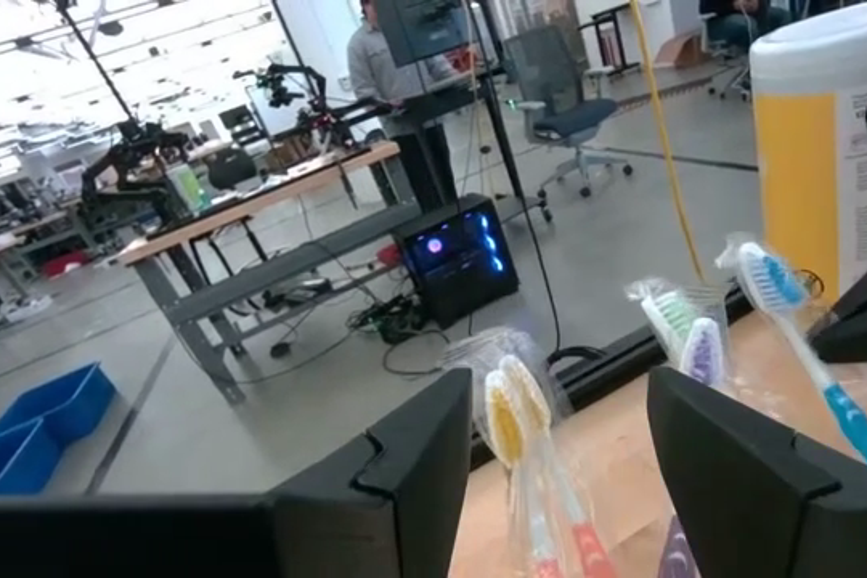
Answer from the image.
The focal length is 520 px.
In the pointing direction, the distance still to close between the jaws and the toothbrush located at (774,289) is 8.3 centimeters.
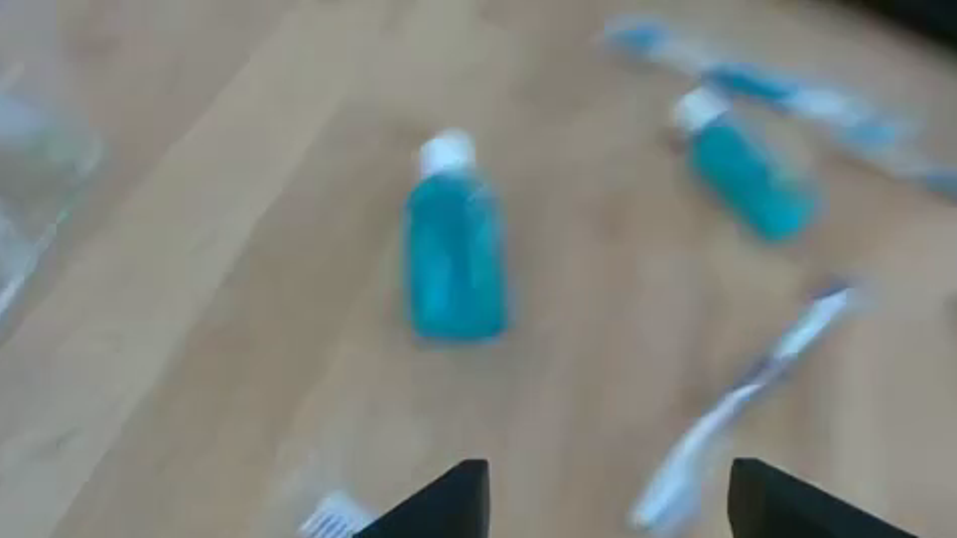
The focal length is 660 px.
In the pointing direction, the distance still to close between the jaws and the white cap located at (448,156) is 18.8 centimeters.
